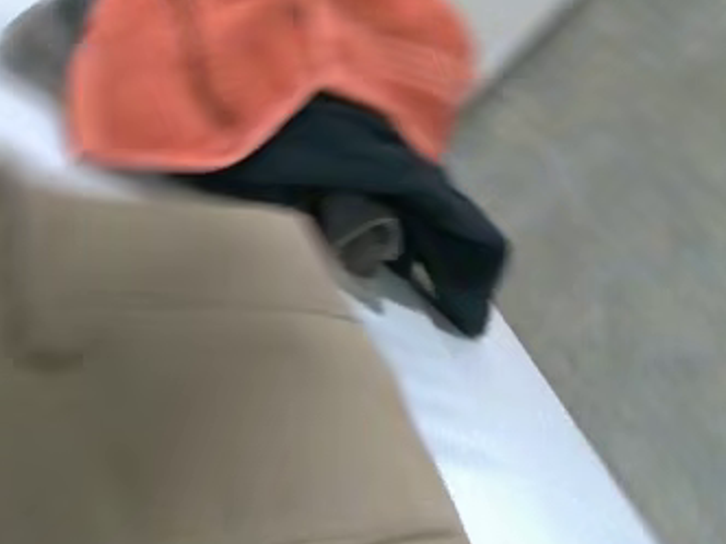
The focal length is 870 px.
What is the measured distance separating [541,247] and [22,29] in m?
0.52

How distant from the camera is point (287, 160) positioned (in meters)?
0.47

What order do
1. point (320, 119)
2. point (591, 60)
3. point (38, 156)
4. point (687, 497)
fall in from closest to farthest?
point (38, 156)
point (320, 119)
point (687, 497)
point (591, 60)

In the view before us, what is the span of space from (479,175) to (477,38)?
0.14m

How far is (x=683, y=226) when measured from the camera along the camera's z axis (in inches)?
28.95

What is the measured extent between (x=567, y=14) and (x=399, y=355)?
0.49 meters

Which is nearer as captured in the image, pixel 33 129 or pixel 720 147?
pixel 33 129

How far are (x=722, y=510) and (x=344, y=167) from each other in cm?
38.7

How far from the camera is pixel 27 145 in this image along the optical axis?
1.314 ft

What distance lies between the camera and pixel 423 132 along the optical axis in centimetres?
54.6

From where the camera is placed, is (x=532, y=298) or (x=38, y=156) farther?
(x=532, y=298)

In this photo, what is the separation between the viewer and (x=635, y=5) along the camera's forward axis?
829 mm

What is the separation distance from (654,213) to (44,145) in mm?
530

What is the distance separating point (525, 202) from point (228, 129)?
444mm

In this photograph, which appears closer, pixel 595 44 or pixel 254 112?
pixel 254 112

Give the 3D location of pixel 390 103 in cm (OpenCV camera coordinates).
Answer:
(1.7, -10.4, 52.6)

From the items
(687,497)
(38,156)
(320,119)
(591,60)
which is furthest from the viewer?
(591,60)

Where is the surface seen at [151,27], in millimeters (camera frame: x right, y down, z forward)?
(-120, -139, 471)

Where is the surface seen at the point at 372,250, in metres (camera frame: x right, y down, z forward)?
(0.006, -0.015, 0.572)

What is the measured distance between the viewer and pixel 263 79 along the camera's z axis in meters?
0.47

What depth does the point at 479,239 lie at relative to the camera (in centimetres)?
59.0

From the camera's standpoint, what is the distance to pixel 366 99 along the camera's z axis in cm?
51.0

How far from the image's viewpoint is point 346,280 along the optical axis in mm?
553
